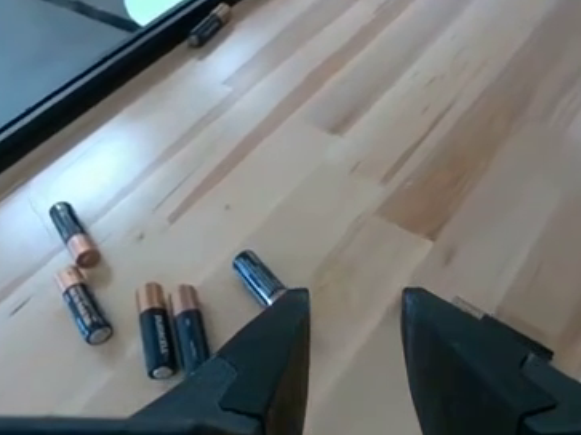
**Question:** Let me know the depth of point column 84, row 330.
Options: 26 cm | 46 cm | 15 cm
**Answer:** 26 cm

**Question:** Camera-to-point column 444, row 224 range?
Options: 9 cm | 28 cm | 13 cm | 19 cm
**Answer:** 28 cm

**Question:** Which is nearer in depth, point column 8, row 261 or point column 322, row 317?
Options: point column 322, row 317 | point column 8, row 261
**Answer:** point column 322, row 317

